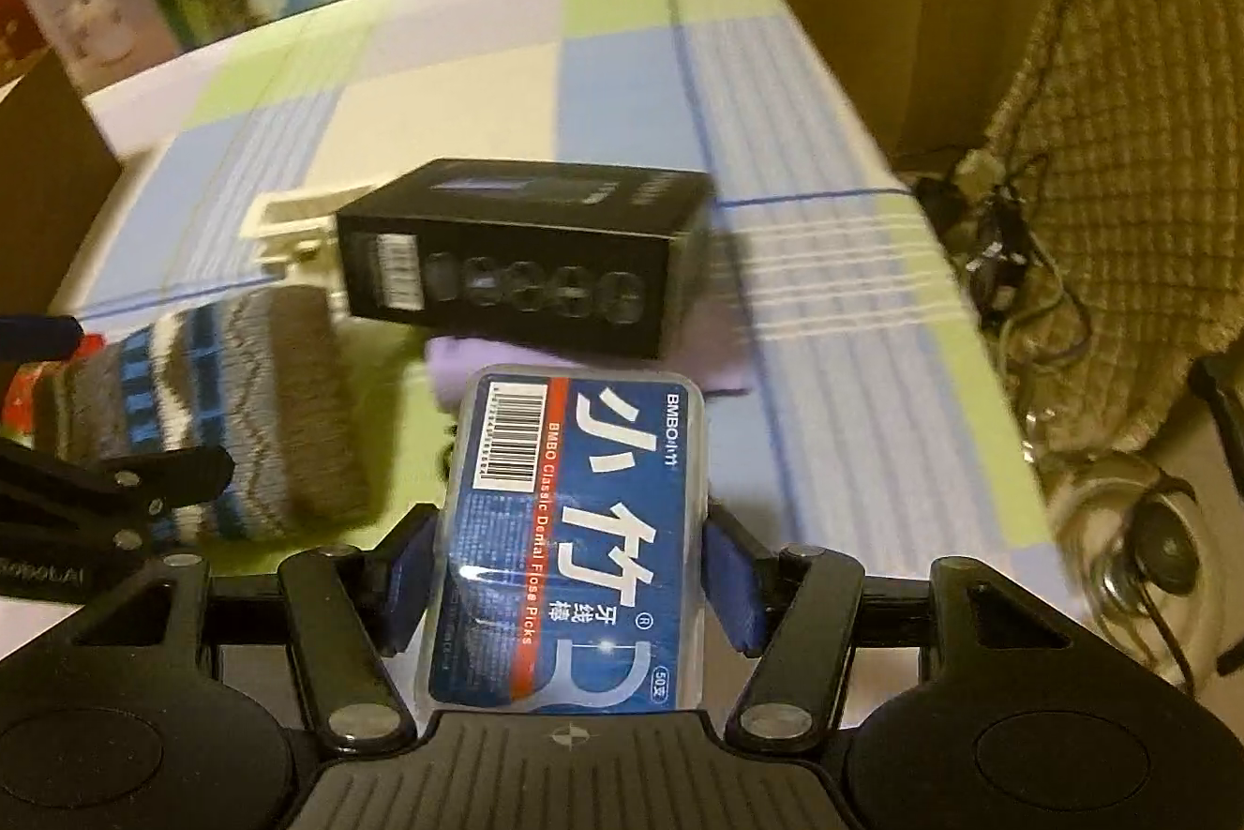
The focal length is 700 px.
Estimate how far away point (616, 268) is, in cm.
21.9
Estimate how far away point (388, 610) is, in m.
0.096
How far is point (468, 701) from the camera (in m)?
0.106
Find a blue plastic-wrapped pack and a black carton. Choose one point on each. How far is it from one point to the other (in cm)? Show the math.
Blue plastic-wrapped pack: pixel (568, 550), depth: about 11.9 cm
Black carton: pixel (578, 258), depth: about 22.2 cm
Difference across the image: about 6.4 cm
Depth difference = 22.2 - 11.9 = 10.3 cm
Straight-line distance = sqrt(difference across the image^2 + depth difference^2) = sqrt(6.4^2 + 10.3^2) = 12.1 cm
